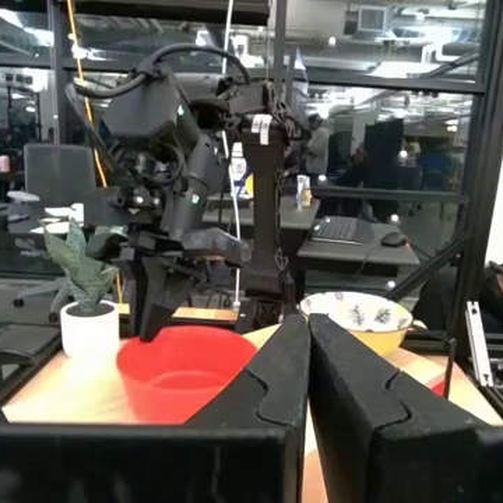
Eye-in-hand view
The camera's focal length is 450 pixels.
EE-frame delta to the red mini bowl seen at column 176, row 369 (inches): left by 3.8; down by 7.6; forward by 10.7
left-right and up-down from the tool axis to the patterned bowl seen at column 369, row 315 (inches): right by 4.3; down by 7.6
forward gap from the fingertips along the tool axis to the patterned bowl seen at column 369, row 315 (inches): 15.0
